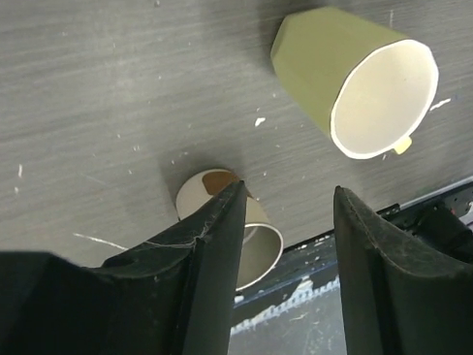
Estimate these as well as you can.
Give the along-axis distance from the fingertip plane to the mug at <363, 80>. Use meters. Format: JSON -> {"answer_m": 0.122}
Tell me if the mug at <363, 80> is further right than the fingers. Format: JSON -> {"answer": true}
